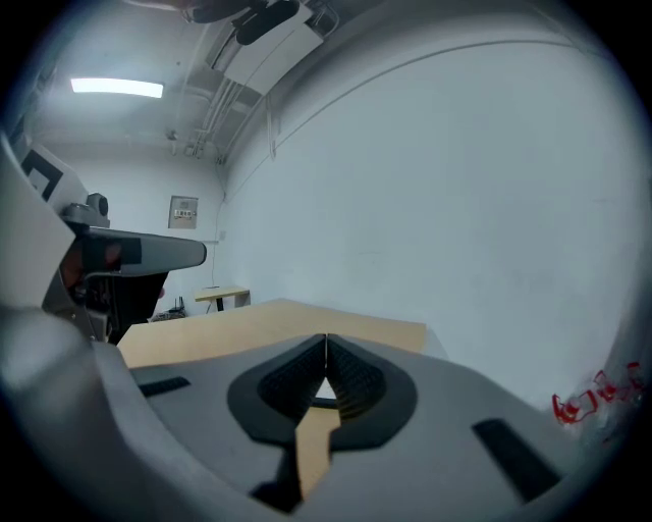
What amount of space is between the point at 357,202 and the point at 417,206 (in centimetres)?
26.0

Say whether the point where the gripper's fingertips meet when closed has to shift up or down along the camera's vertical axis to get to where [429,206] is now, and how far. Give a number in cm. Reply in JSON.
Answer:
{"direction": "up", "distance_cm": 24.5}

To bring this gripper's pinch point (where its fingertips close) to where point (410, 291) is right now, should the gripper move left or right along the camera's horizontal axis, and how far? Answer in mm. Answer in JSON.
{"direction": "right", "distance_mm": 316}

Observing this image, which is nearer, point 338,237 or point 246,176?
point 338,237

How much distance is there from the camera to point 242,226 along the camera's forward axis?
1508mm

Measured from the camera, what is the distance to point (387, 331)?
1.594 feet

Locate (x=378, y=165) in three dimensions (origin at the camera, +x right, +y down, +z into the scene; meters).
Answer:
(0.217, -0.406, 0.584)

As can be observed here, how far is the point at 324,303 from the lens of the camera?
0.808 m

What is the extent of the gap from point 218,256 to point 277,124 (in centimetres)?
188.6

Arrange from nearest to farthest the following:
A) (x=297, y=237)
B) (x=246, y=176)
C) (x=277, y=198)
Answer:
1. (x=297, y=237)
2. (x=277, y=198)
3. (x=246, y=176)

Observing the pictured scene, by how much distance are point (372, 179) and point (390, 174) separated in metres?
0.082

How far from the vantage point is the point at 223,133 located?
4.786ft

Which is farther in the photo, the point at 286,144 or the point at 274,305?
the point at 286,144

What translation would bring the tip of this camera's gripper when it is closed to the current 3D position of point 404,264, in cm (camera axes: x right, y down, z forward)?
(29.7, -3.7, 43.9)

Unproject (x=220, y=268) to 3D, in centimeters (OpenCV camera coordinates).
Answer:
(-160.1, 12.5, 203.0)

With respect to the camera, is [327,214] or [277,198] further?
[277,198]

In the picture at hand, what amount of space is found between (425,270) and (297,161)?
38.40 inches

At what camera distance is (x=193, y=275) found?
175.9 cm

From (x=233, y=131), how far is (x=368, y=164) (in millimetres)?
2099

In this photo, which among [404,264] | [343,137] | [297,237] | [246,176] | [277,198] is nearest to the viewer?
[404,264]

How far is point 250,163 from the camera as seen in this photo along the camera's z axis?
1.405 metres

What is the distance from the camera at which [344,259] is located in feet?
2.353

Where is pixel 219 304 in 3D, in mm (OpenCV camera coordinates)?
(-1169, 476, 1432)

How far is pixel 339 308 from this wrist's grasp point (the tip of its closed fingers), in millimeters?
666

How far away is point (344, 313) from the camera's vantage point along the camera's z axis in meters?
0.697

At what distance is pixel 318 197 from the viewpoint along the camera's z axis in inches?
31.89

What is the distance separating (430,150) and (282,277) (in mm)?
1072
